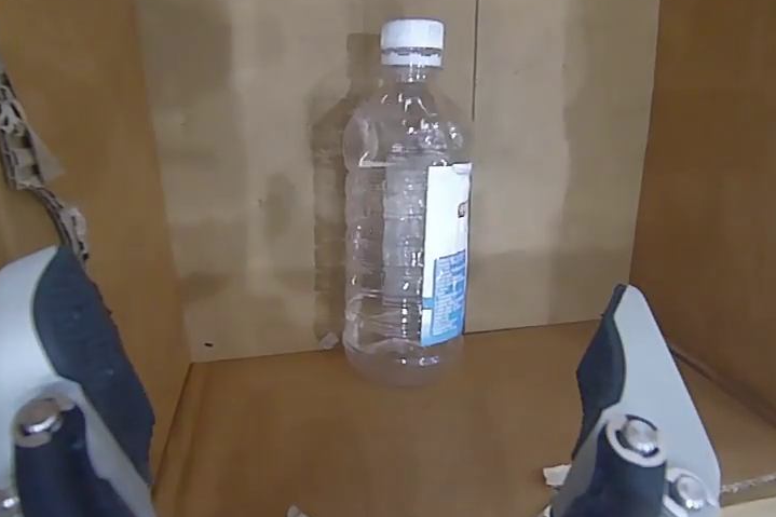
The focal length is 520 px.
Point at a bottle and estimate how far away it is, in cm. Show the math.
Location: (406, 147)
Opposite edges: (406, 385), (408, 18)
Size in the image = √((408 - 406)² + (385 - 18)²) = 367 px
Actual size ≈ 18.6 cm
Distance from the camera = focal length · actual size / size in the image = 520 · 18.6 / 367 = 26.4 cm
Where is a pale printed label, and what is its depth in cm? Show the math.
Location: (449, 182)
Opposite edges: (441, 342), (449, 165)
Size in the image = √((449 - 441)² + (342 - 165)²) = 177 px
Actual size ≈ 9.1 cm
Distance from the camera = focal length · actual size / size in the image = 520 · 9.1 / 177 = 26.7 cm
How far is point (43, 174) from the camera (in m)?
0.139
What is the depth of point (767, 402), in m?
0.242
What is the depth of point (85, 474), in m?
0.076
